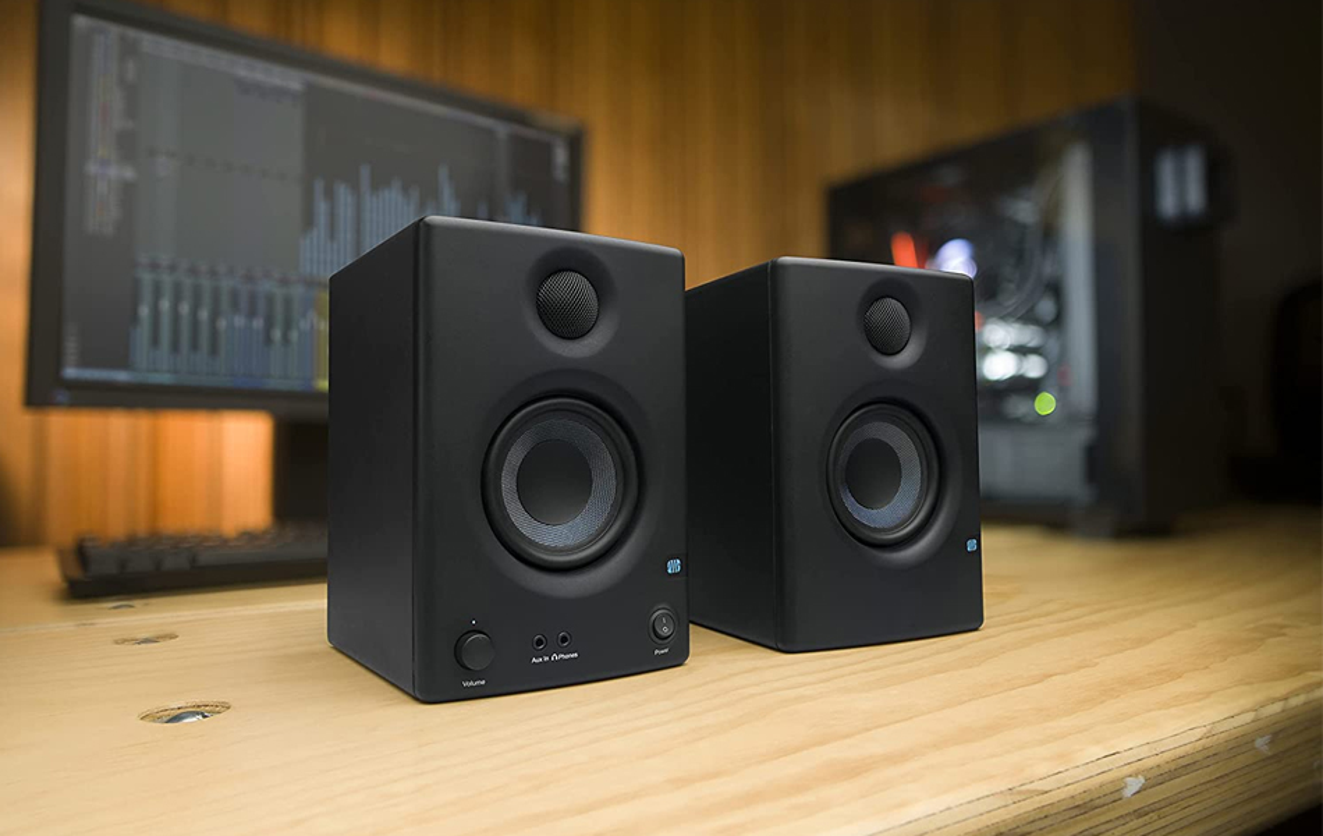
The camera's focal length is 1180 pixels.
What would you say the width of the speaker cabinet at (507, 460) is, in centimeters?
Just about 16.6 cm.

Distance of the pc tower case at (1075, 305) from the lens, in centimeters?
About 118.0 cm from the camera.

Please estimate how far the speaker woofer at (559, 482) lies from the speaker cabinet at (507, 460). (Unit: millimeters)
The distance is about 30 mm.

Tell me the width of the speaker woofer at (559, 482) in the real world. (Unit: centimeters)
About 8.2 cm across.

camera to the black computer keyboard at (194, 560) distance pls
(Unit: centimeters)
Somewhere near 78.8 cm.

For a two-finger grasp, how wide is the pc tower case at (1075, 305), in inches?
Around 9.9 in across.

